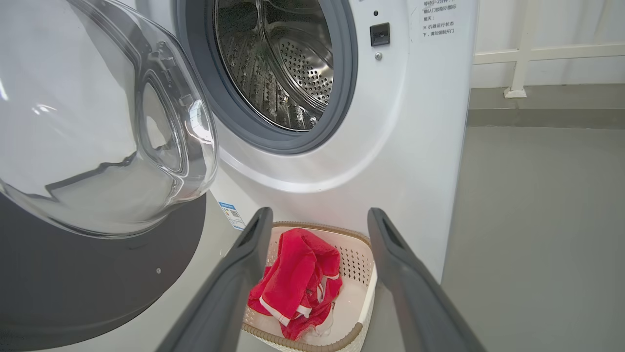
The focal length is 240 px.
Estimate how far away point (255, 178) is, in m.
0.56
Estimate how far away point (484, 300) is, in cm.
46.7
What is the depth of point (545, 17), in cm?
85.2
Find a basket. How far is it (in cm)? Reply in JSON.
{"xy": [359, 275], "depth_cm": 53.6}
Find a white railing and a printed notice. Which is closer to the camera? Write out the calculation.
White railing: at (526, 54), depth ≈ 90.0 cm
Printed notice: at (432, 30), depth ≈ 24.4 cm
Comparison: 24.4 < 90.0
Closer to the camera: printed notice
